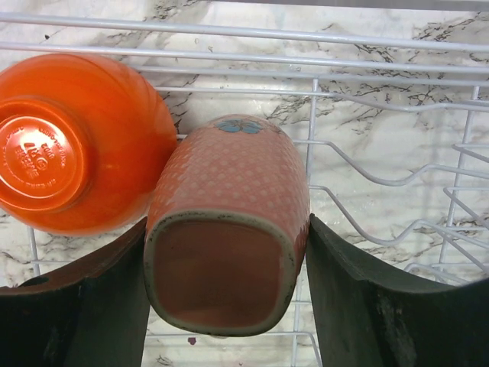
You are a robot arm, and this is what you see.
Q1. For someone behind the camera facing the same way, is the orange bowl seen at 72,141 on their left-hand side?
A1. Yes

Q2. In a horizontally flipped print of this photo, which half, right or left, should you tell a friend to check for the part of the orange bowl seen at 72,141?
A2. Right

